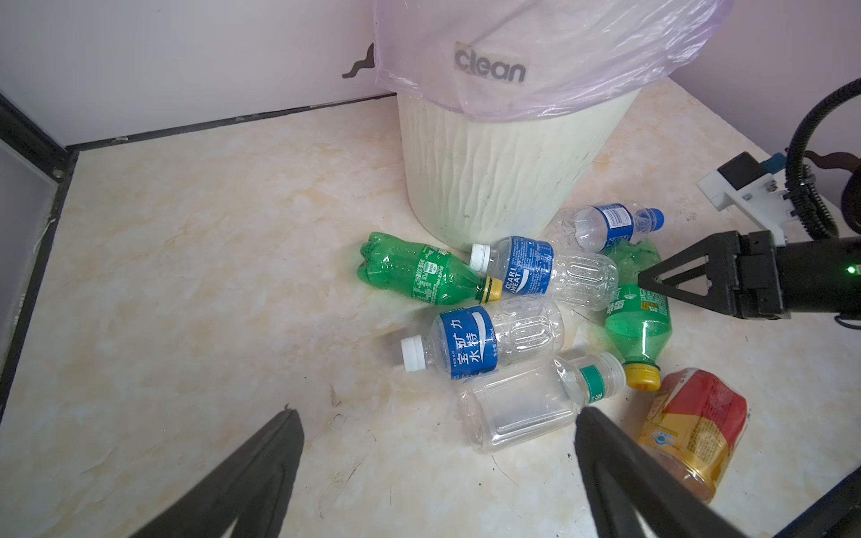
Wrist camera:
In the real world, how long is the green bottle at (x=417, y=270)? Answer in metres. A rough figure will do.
I'd put the green bottle at (x=417, y=270) at 0.16m.
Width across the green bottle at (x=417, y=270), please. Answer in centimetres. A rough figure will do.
Maybe 5cm.
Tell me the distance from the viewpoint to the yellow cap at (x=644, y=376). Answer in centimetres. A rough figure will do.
Around 30cm.
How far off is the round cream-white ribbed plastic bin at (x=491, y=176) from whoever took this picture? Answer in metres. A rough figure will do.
Approximately 0.28m.
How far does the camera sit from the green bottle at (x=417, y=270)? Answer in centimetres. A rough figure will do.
The camera is 32cm from the green bottle at (x=417, y=270).
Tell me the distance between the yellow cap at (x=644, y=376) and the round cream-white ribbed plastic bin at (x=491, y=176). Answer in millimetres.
roughly 237mm
